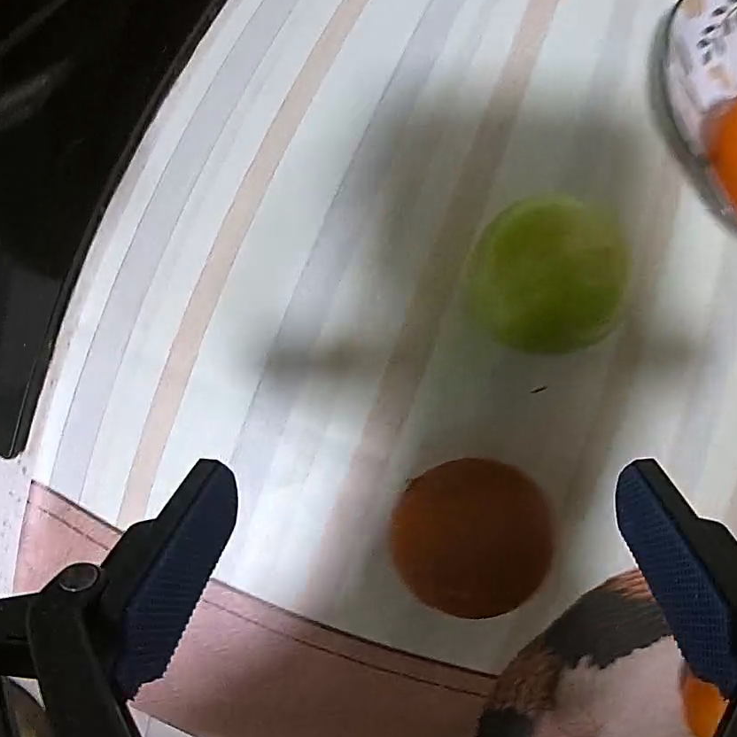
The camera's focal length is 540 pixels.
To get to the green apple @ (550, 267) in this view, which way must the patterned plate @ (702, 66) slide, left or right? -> left
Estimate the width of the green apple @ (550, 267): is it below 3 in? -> yes
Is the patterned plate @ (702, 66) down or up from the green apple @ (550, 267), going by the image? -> up
